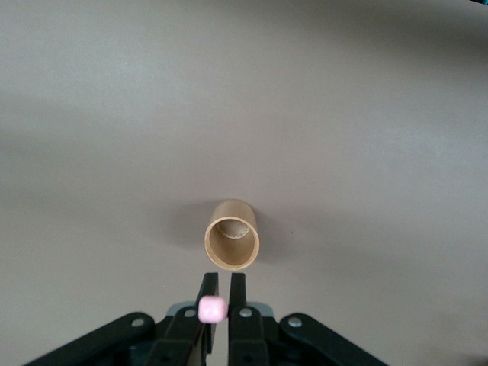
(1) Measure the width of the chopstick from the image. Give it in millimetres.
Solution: approx. 12 millimeters
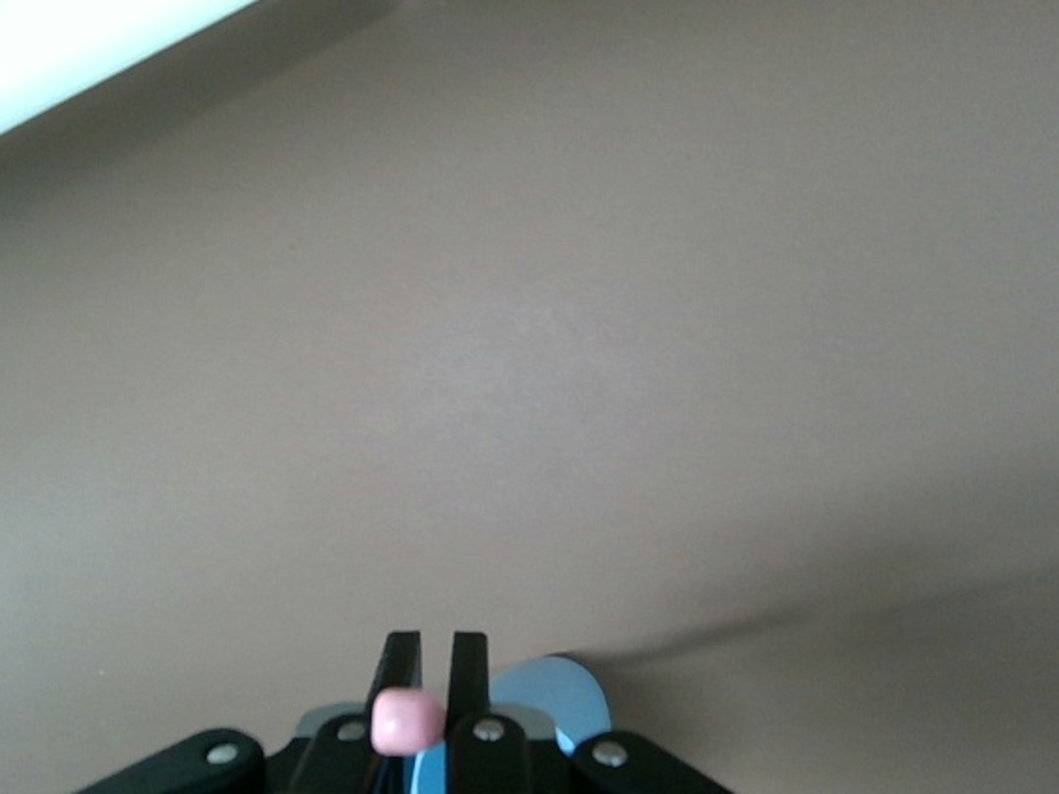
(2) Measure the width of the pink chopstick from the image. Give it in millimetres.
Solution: approx. 12 millimeters
